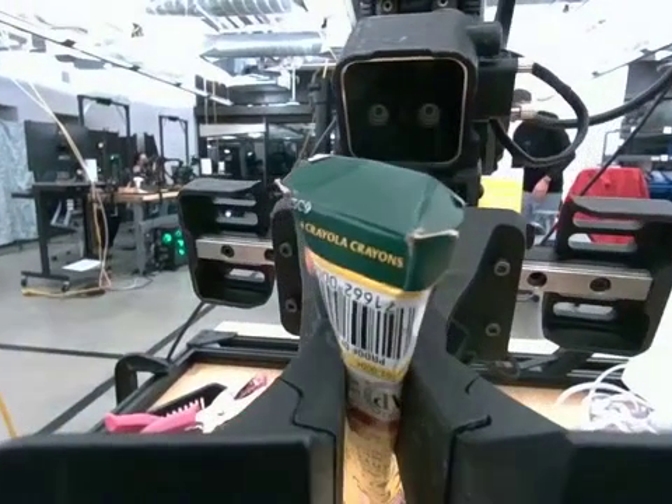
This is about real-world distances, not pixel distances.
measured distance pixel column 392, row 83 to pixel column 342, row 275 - 11.1 centimetres
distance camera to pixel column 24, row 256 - 515.4 centimetres
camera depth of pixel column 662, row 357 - 46.9 centimetres
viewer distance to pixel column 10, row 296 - 393.5 centimetres
